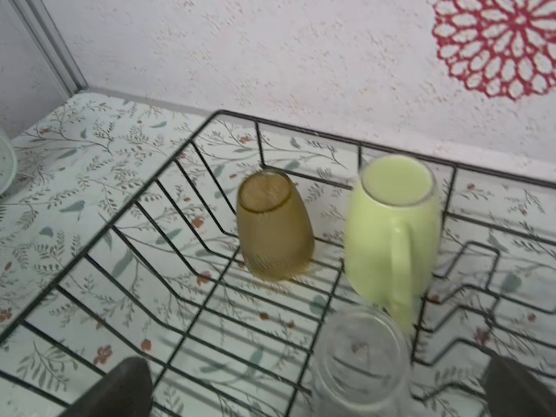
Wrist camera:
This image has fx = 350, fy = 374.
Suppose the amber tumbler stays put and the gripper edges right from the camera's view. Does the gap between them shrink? No.
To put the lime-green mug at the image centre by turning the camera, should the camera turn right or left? Right.
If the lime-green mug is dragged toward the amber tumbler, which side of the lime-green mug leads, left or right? Left.
